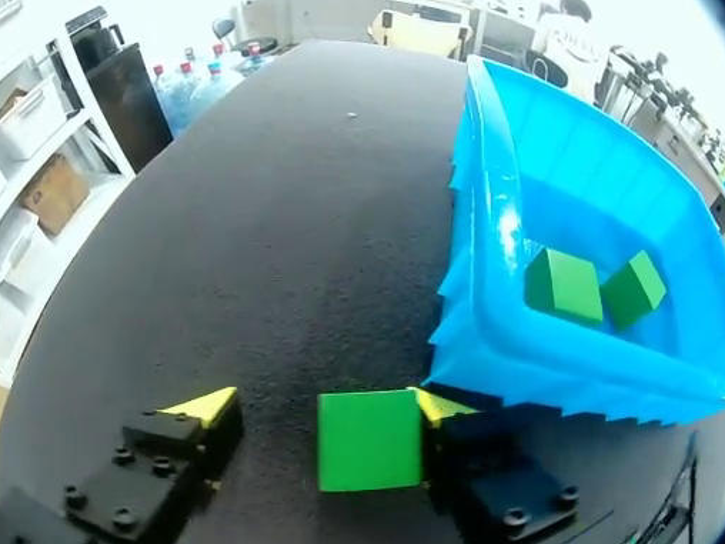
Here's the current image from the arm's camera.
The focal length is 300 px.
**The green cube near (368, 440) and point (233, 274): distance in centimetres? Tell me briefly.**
I get 9.7 cm.

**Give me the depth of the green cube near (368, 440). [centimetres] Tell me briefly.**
Roughly 7.4 cm from the viewpoint.

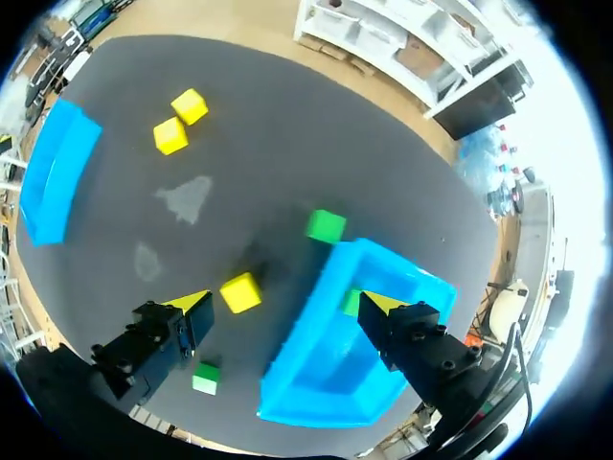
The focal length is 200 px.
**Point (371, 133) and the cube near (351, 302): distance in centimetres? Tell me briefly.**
I get 21.8 cm.

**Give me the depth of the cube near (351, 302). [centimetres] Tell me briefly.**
Roughly 19.9 cm from the viewpoint.

